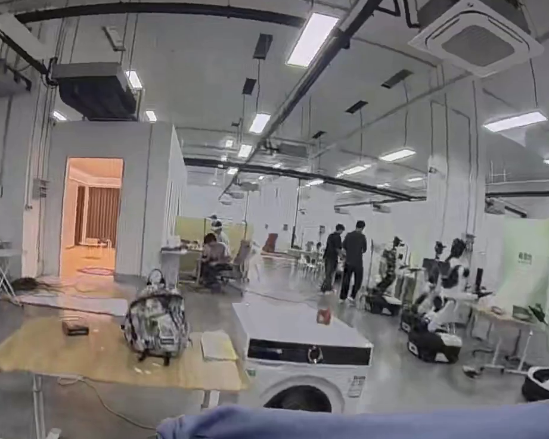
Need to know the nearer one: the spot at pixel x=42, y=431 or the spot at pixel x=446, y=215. Between the spot at pixel x=446, y=215 and the spot at pixel x=42, y=431, the nearer to the camera turns out to be the spot at pixel x=42, y=431.
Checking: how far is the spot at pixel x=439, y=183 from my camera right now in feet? Relative to the camera, the spot at pixel x=439, y=183 sits at a depth of 22.1 ft.
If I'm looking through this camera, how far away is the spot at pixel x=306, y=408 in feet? The z-distance from the camera to the spot at pixel x=306, y=408 is 4.6 ft.
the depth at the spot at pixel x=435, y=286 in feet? In this image, the depth of the spot at pixel x=435, y=286 is roughly 15.4 ft.
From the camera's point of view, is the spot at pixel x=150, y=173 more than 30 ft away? No.
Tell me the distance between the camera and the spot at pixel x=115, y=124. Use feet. Relative to the camera, the spot at pixel x=115, y=124 sits at a depth of 19.1 ft.
